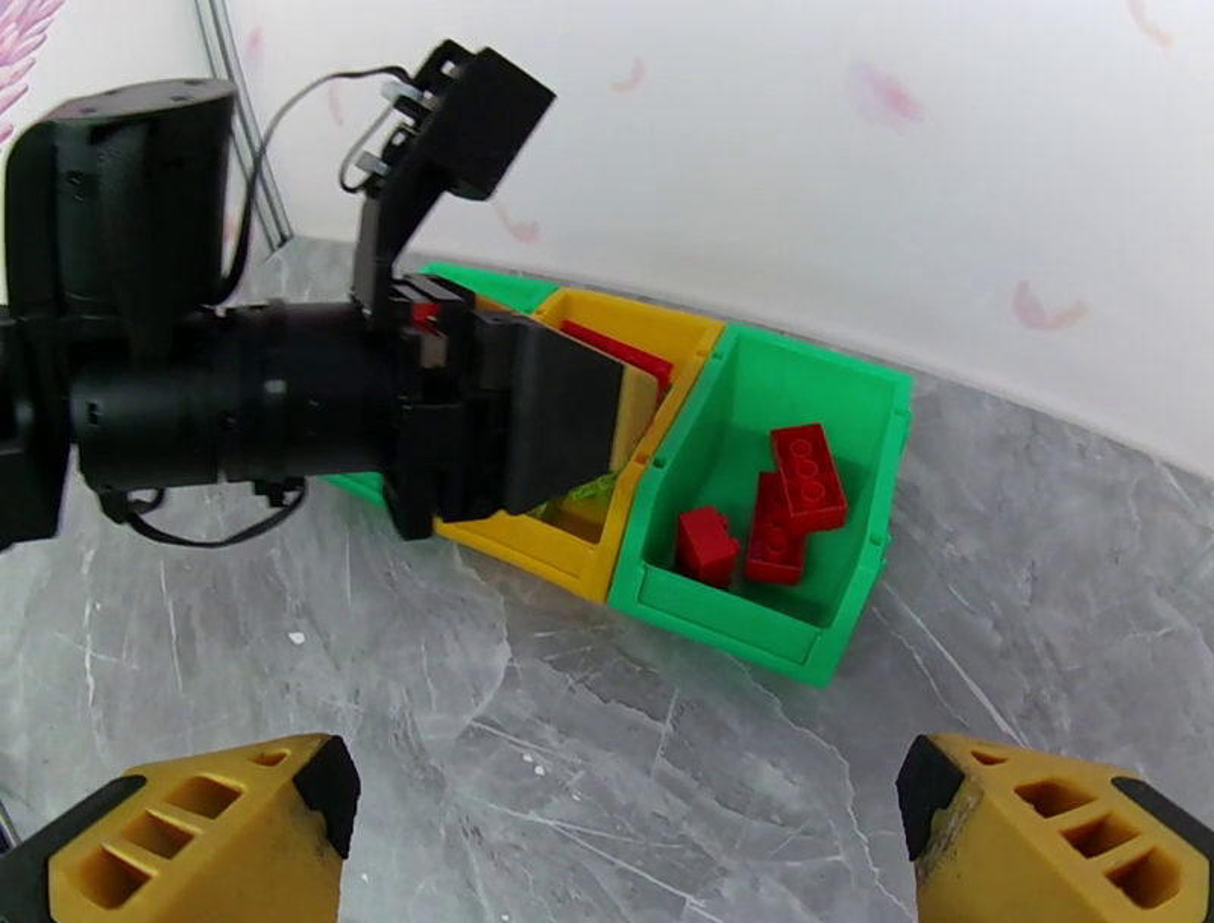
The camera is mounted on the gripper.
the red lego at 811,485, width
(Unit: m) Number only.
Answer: 0.032
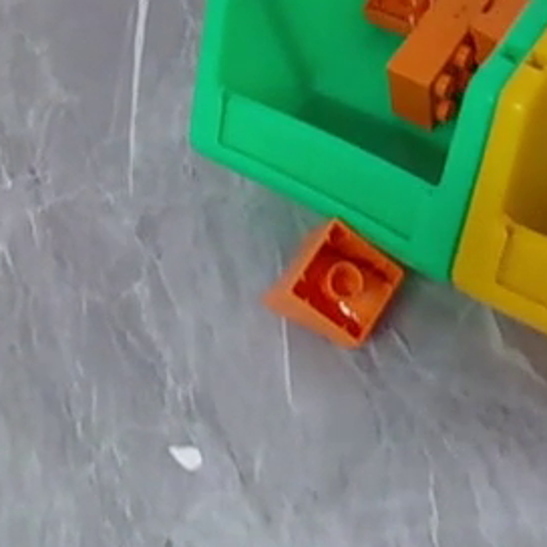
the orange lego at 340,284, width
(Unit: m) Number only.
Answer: 0.036
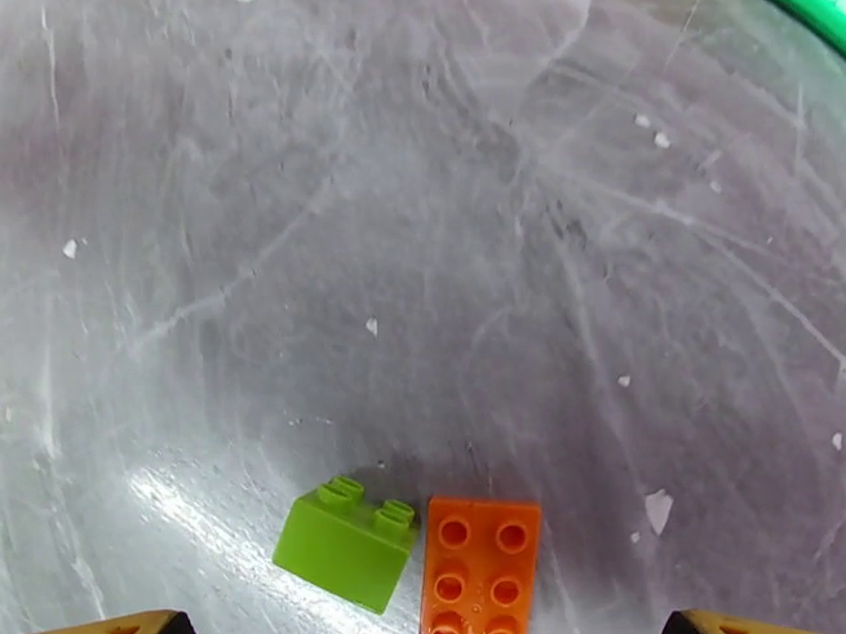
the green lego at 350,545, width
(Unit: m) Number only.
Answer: 0.031
